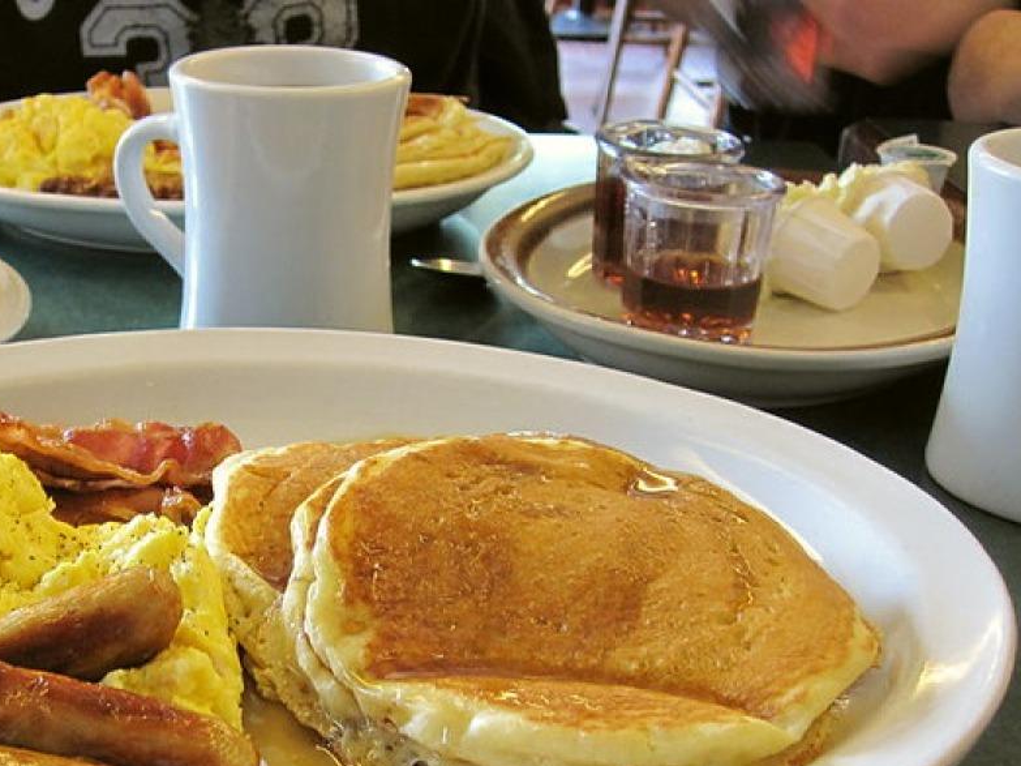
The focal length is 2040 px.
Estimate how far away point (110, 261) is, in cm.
74.3
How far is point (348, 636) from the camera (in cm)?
42.2
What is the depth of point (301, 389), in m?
0.566
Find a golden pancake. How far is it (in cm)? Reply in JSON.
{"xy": [561, 628], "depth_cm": 42.4}
